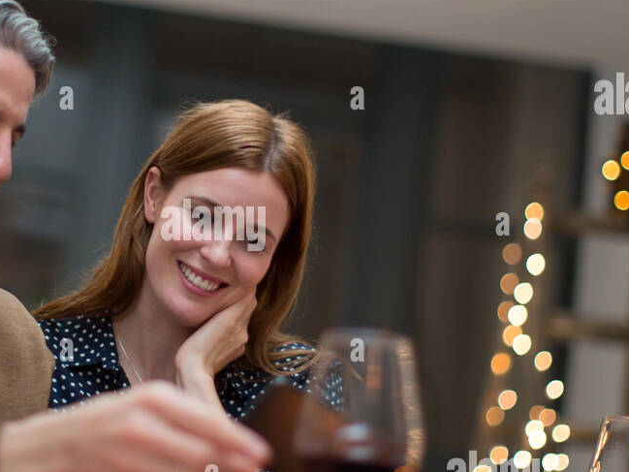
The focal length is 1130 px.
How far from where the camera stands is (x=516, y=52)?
197 inches

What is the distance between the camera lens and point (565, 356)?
5213 millimetres

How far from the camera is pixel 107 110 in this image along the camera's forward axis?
4849mm

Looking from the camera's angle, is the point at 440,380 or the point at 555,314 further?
the point at 440,380

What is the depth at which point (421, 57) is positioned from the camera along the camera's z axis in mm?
5136

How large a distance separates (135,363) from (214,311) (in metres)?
0.16

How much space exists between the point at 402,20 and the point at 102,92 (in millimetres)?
1312

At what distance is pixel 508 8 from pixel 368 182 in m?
0.99

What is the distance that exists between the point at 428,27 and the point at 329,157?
75 cm

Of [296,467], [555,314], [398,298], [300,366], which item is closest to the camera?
[296,467]

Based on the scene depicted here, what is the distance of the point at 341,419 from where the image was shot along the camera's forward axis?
848mm

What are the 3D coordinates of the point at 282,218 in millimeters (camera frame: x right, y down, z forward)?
(-53, -29, 1865)

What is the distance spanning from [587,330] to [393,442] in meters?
3.36

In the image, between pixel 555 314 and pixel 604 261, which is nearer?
pixel 555 314

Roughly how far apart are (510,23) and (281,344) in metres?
3.03

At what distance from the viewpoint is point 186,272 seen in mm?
1798

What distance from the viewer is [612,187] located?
4274mm

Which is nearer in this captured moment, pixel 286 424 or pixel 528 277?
pixel 286 424

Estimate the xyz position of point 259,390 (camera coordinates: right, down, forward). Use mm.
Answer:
(-91, 253, 1850)

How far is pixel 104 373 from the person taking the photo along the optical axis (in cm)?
175

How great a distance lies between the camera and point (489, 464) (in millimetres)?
4108

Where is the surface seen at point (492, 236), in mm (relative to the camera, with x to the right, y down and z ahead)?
(798, 2, 5181)

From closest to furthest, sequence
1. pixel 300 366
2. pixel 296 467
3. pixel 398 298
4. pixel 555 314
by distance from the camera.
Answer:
pixel 296 467 < pixel 300 366 < pixel 555 314 < pixel 398 298
